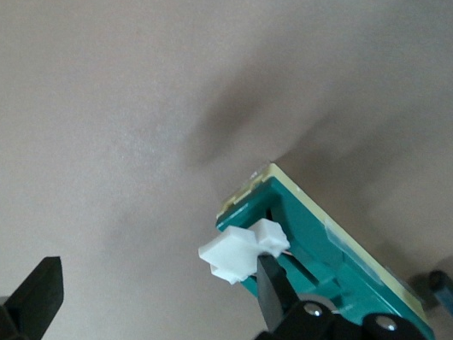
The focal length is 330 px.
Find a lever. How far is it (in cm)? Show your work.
Pixel: (241, 249)
Edges: (211, 272), (278, 223)
Apparent span = √((278 − 211)² + (272 − 223)²) = 83 px
Physical span ≈ 4.1 cm
Distance from the camera = focal length × physical span / apparent span = 330 × 4.1 / 83 = 16.3 cm
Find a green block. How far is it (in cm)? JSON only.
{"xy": [324, 255], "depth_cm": 15.8}
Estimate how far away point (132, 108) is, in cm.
20.0
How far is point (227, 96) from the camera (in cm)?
18.0
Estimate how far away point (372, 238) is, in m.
0.183
